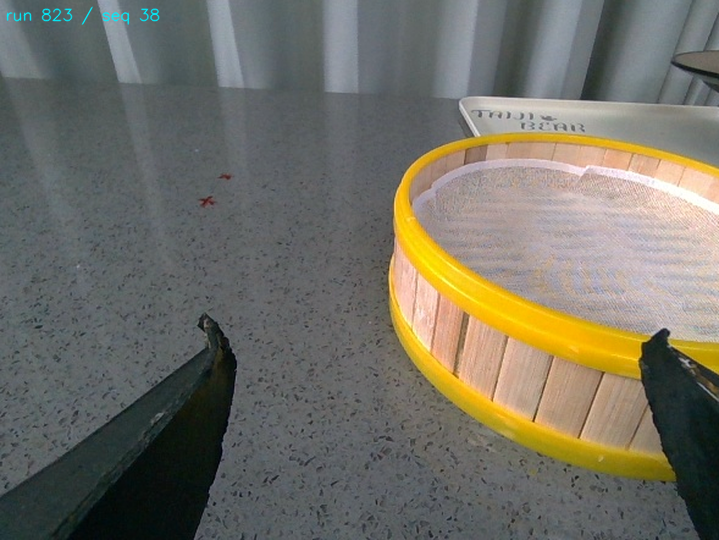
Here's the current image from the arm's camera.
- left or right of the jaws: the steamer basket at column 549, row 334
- right
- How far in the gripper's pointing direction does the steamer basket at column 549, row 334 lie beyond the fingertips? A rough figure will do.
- 6cm
